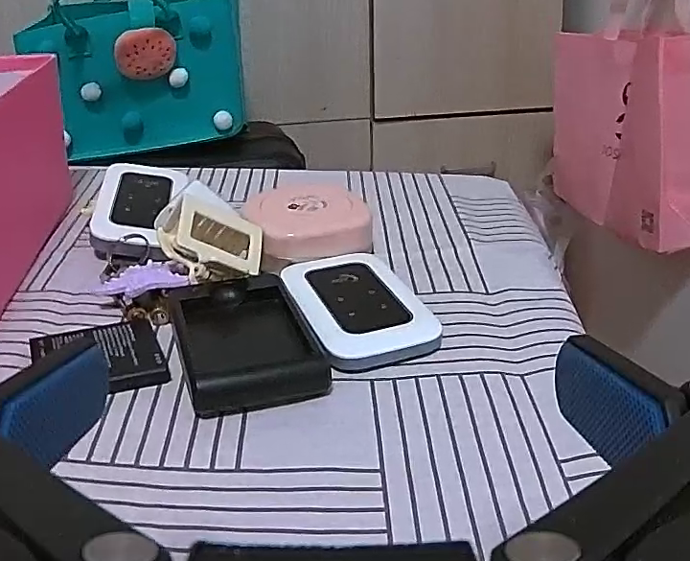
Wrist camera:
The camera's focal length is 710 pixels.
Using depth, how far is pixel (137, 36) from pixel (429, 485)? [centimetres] As the crow flies, pixel (137, 36) to pixel (429, 485) is 76.8 centimetres.
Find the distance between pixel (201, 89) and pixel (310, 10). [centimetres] The real-world distance between pixel (201, 89) and pixel (310, 10) is approximately 26.1 centimetres.
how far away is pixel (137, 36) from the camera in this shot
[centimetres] The camera is separated from pixel (137, 36) by 85.9 centimetres.
